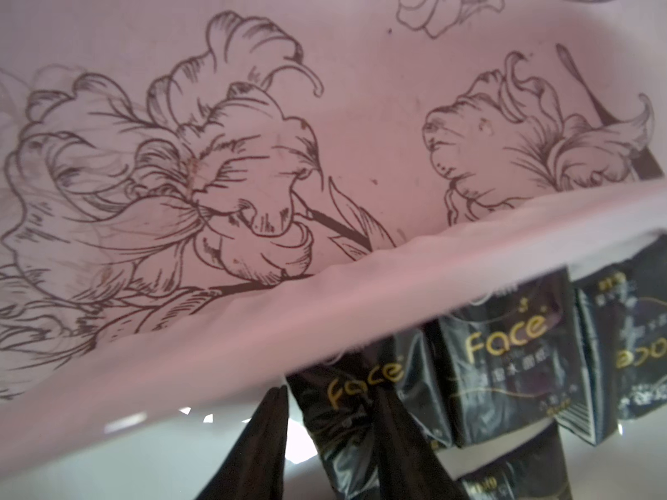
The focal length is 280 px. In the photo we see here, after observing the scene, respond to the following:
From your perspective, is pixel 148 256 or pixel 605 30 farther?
pixel 605 30

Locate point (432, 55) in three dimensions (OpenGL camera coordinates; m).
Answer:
(0.034, 0.063, -0.096)

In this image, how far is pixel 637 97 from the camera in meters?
0.115

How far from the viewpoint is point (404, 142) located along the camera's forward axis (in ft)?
0.324

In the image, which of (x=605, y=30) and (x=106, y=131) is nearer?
(x=106, y=131)

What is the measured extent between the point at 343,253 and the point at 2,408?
111 millimetres

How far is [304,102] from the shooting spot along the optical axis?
0.090 m

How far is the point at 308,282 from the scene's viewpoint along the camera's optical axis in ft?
0.316

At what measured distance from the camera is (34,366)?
85 mm

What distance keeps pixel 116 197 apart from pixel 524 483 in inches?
6.21

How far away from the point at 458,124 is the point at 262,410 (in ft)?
0.361

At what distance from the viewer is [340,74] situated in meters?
0.091

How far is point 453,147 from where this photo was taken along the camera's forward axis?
0.336 ft

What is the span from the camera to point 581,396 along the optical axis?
0.316ft

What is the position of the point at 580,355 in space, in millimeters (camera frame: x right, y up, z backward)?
(82, -33, -94)

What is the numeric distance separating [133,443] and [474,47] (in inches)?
6.75

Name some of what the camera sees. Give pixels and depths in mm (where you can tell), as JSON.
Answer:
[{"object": "storage box", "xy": [335, 311]}, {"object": "pocket tissues", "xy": [504, 346], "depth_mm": 86}]
